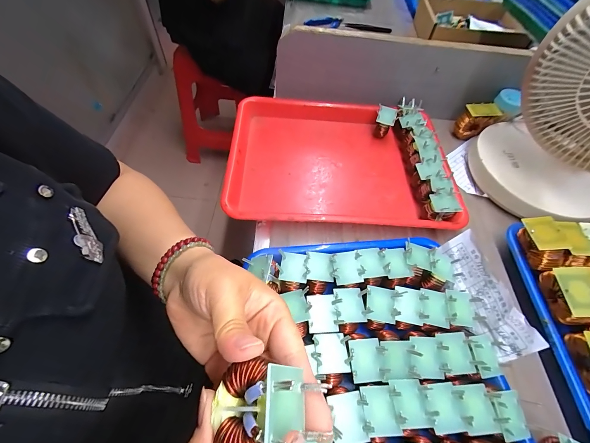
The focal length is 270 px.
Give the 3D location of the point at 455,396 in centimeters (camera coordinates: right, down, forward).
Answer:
(14.1, 15.4, 23.7)

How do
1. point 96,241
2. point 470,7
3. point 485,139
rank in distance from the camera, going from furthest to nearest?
1. point 470,7
2. point 485,139
3. point 96,241

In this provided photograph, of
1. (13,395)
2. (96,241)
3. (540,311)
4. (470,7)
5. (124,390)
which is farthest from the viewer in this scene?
(470,7)

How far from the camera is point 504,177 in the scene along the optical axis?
0.394 m

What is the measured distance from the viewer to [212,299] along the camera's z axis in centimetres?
15.8

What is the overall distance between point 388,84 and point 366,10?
0.434 m

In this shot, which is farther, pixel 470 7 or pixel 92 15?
pixel 92 15

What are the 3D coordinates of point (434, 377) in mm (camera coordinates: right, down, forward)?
(129, 145, 250)

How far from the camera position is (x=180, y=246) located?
0.697 feet

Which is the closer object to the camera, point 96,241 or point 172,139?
point 96,241

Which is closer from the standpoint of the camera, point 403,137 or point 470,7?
point 403,137

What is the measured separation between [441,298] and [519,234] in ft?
0.524

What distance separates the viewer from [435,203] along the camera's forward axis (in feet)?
1.184

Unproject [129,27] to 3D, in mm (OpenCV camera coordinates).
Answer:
(-807, -943, 1308)

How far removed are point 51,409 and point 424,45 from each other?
55.7 centimetres

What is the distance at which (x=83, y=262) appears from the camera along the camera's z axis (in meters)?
0.171

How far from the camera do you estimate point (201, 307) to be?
0.533ft

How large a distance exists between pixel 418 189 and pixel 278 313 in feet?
1.036

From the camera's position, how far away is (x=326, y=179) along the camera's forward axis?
41.5 cm

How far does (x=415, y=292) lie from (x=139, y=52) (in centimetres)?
171.4

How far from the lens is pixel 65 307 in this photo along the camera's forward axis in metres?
0.156

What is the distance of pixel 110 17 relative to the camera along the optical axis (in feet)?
3.976

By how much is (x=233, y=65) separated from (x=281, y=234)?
786mm
